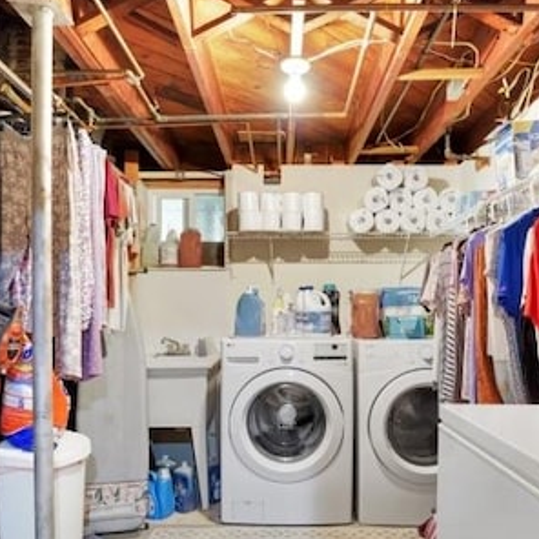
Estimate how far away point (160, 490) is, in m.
2.97
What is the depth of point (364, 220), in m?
3.48
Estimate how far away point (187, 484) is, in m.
3.11
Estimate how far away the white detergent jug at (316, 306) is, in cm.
333.6
